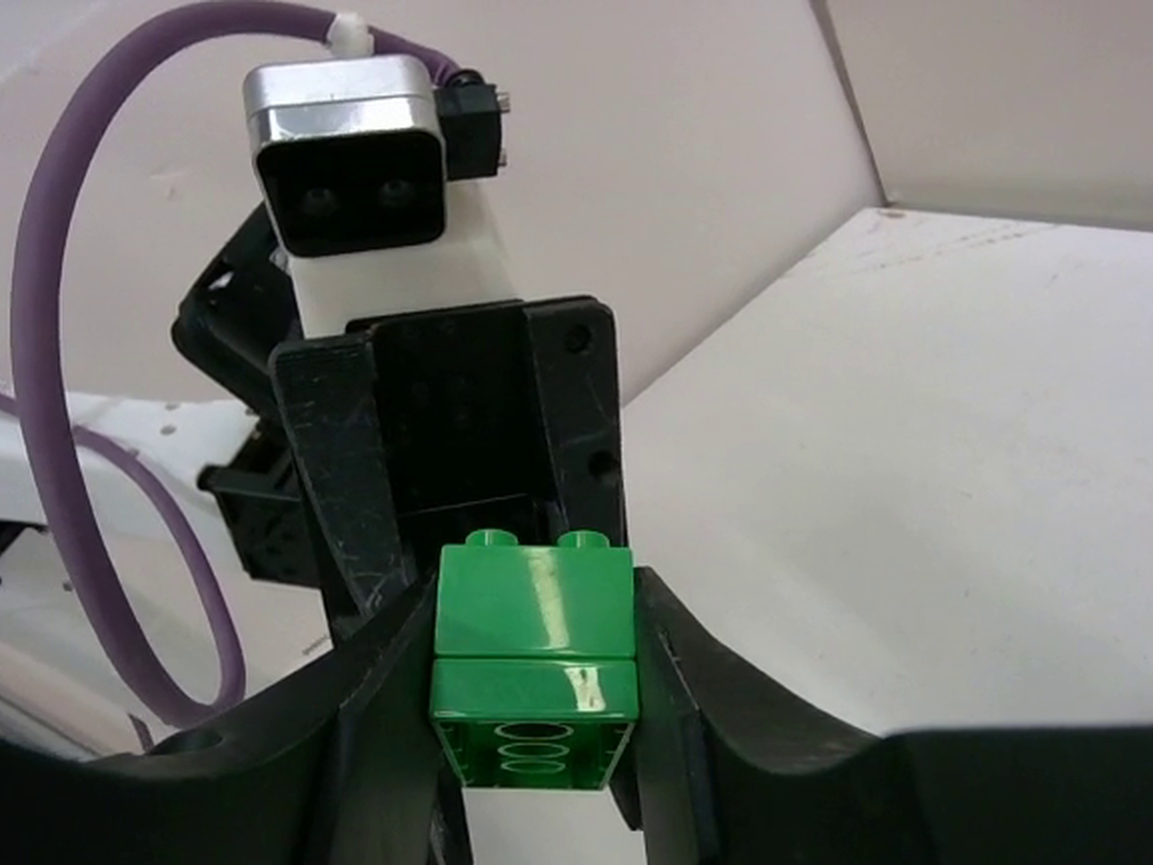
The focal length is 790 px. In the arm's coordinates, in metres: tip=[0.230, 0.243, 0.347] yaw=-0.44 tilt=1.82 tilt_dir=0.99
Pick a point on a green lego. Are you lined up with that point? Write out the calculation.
Green lego: at (536, 708)
Spot straight below the gripper: below the picture
Error right in the picture ≈ 0.003 m
Error up in the picture ≈ -0.035 m (measured parallel to the ground, though from here the point appears above the landing spot)
Picture right, in the arm's axes = (cos(yaw), sin(yaw)) = (cos(-0.44), sin(-0.44)) = (0.905, -0.426)
Picture up, in the arm's axes = (-sin(yaw), cos(yaw)) = (0.426, 0.905)
Move = error right × picture right + error up × picture up = 0.003 × (0.905, -0.426) + (-0.035) × (0.426, 0.905) = (-0.012, -0.033) m
Target = tip + move = (0.230, 0.243) + (-0.012, -0.033) = (0.218, 0.210) m
Distance to move = √((-0.012)² + (-0.033)²) = 0.035 m
Lined up (within 0.02 m)? 0.035 ≥ 0.02, so no
